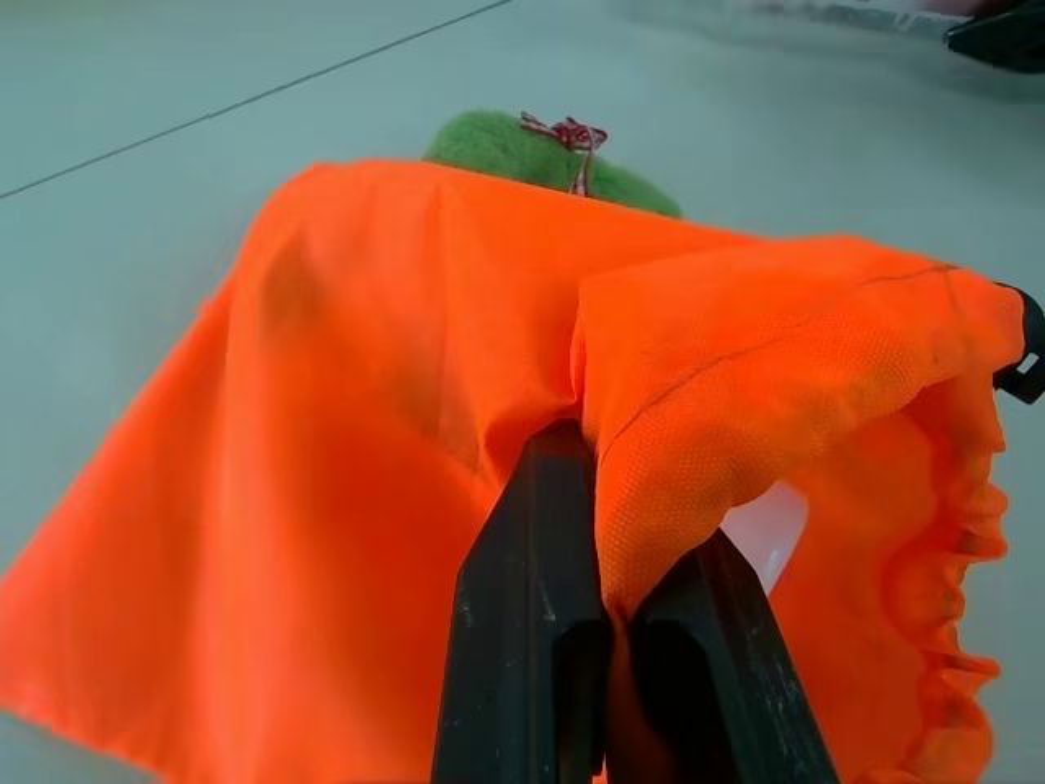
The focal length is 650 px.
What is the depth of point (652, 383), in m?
0.066
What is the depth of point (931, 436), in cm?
10.3
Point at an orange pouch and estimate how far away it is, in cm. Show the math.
Pixel: (407, 441)
Opposite edges: (85, 472), (990, 472)
Size in pixels = 990 - 85 = 905 px
Actual size ≈ 17.0 cm
Distance = focal length * actual size / size in pixels = 650 * 17.0 / 905 = 12.2 cm
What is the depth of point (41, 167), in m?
0.217
